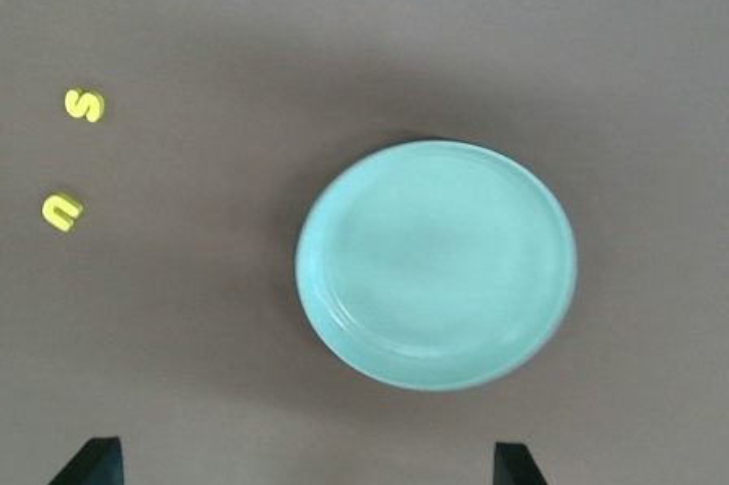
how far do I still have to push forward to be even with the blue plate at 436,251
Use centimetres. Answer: 31.0cm
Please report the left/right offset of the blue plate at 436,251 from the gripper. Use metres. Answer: right 0.074m
